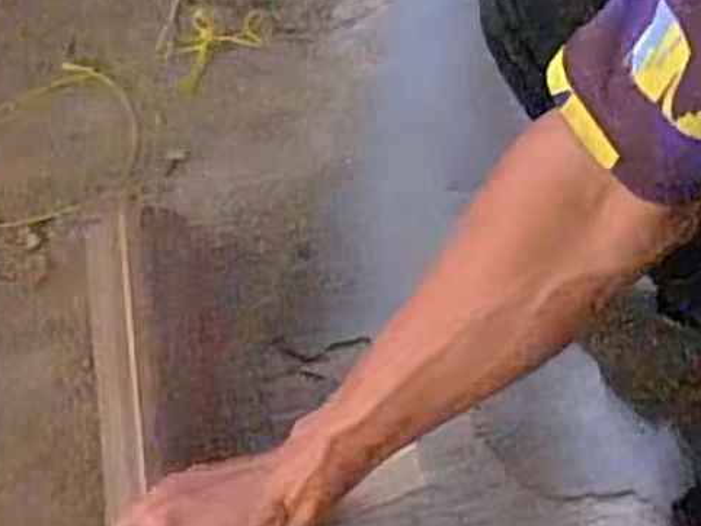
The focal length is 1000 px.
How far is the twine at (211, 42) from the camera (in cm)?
78.4
